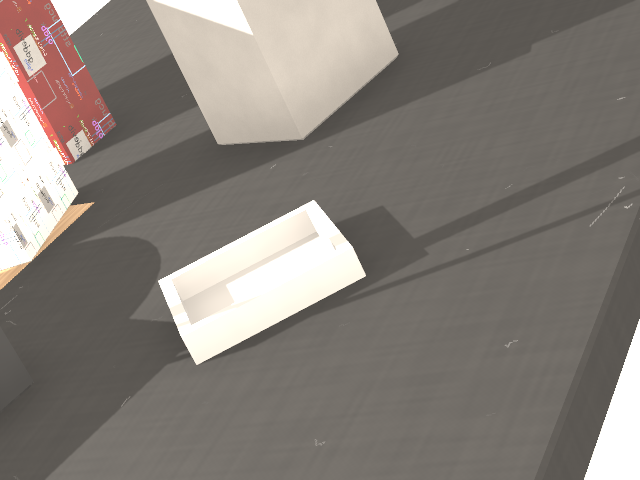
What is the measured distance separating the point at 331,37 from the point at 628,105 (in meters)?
0.242

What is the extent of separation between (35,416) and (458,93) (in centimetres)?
32.6

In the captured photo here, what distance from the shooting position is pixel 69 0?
14.854ft

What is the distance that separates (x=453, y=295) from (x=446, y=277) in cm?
2.0

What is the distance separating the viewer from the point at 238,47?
899 mm

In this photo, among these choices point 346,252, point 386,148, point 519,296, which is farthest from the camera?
point 386,148

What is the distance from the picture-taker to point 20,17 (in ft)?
3.437

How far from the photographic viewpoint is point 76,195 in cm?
100.6

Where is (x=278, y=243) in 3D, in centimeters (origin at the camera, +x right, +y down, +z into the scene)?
(-2.3, 0.2, 77.3)

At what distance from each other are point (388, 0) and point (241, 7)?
25.2 centimetres

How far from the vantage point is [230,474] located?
605mm

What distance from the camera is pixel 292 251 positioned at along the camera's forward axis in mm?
767

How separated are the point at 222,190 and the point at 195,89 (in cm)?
9.0

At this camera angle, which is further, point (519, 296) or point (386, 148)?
point (386, 148)

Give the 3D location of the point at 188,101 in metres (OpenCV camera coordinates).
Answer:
(-0.101, -0.106, 1.092)

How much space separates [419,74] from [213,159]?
0.488 ft

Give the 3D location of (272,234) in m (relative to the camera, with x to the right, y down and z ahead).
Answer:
(-0.026, -0.003, 0.771)

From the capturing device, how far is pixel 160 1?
0.920m

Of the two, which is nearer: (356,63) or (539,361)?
(539,361)

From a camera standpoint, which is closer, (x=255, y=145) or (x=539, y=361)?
(x=539, y=361)

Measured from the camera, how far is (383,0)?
1.109m

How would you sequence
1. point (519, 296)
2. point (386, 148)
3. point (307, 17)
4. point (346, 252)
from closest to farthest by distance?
point (519, 296) → point (346, 252) → point (386, 148) → point (307, 17)

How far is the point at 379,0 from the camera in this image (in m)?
1.113
